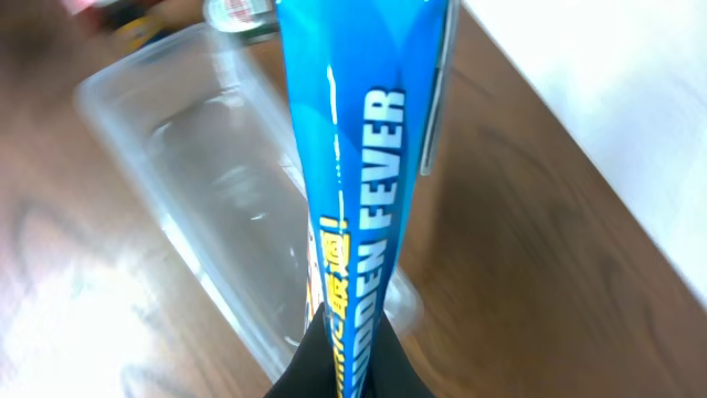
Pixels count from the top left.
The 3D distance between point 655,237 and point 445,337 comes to 312 millimeters.
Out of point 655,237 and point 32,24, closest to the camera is point 32,24.
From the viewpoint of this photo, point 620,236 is 462 millimeters away.
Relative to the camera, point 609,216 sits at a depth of 464 millimeters.
